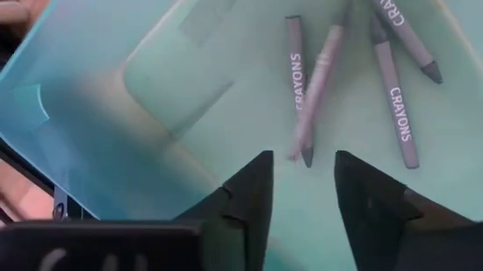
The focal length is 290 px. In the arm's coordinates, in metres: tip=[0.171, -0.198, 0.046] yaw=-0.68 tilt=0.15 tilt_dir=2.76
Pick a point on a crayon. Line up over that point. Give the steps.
Crayon: pixel (315, 95)
Going straight down, the gripper lands at: (315, 107)
Gap right in the picture ≈ -0.001 m
Gap up in the picture ≈ 0.007 m
Picture right, in the arm's axes = (cos(yaw), sin(yaw)) = (cos(-0.68), sin(-0.68)) = (0.778, -0.629)
Picture up, in the arm's axes = (-sin(yaw), cos(yaw)) = (0.629, 0.778)
Move = gap right · picture right + gap up · picture up = -0.001 · (0.778, -0.629) + 0.007 · (0.629, 0.778) = (0.004, 0.006) m
New position = tip + move = (0.171, -0.198) + (0.004, 0.006) = (0.175, -0.192) m
Length of the move = √(0.004² + 0.006²) = 0.007 m
Lined up to begin with (within 0.02 m)? 0.007 < 0.02, so yes
